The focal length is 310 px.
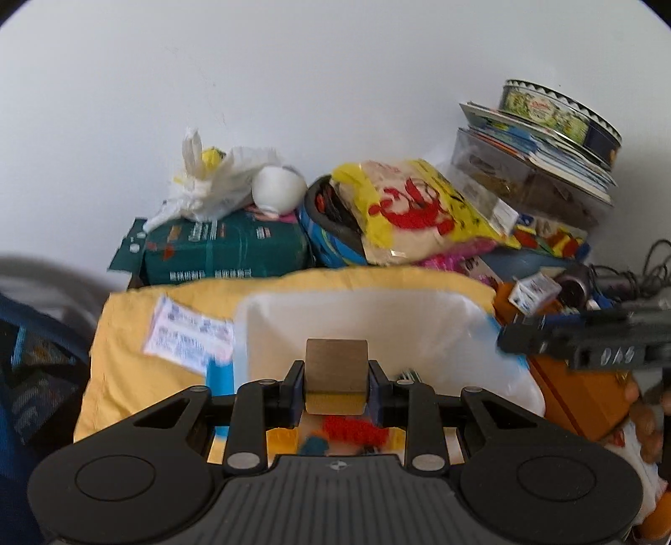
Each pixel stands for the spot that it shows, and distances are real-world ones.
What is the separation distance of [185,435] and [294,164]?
1.958 feet

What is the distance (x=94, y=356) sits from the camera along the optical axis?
31.1 cm

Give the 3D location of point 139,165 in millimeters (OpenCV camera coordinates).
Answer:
(-386, -260, 497)

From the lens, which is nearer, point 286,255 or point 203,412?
point 203,412

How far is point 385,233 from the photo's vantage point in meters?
0.416

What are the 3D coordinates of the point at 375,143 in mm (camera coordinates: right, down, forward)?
(89, -315, 588)

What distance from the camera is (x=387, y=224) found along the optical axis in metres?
0.414

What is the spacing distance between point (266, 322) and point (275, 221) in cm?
26.0

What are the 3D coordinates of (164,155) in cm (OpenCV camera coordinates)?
(-32.9, -27.5, 50.3)

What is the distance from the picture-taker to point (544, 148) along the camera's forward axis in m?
0.344

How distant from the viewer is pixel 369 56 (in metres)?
0.472

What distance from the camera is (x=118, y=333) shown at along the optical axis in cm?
33.1

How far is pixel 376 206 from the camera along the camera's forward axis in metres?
0.426

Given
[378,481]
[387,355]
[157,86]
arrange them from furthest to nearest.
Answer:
[157,86] > [387,355] > [378,481]

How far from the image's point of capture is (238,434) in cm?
7.0

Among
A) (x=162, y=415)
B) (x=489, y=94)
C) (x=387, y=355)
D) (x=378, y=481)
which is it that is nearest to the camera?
(x=378, y=481)

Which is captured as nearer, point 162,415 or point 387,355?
point 162,415

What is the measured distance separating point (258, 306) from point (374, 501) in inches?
9.68

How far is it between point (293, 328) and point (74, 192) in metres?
0.604

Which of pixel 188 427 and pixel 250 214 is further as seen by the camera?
pixel 250 214

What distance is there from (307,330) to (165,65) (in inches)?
21.48

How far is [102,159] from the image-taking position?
0.462 metres

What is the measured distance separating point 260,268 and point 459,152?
19.07 inches
